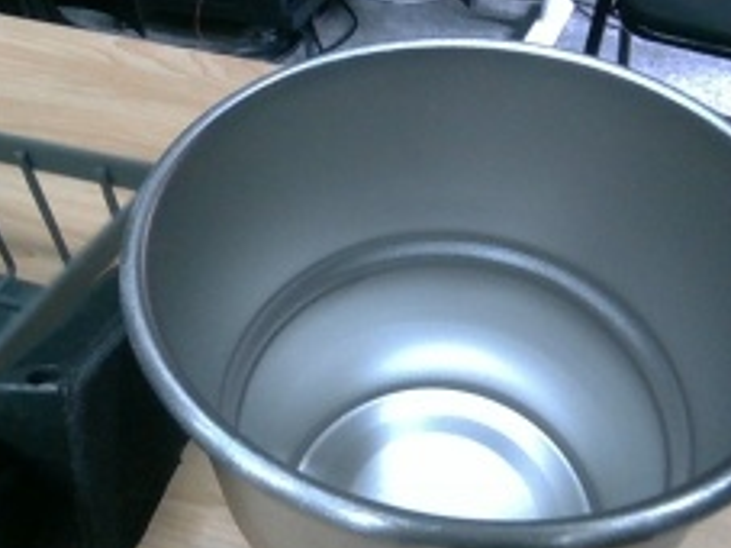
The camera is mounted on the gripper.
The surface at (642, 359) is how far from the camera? 104 millimeters
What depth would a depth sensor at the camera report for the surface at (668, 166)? 91 millimeters
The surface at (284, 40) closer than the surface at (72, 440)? no
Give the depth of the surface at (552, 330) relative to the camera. 119 millimeters
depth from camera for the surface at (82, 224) 328 millimeters
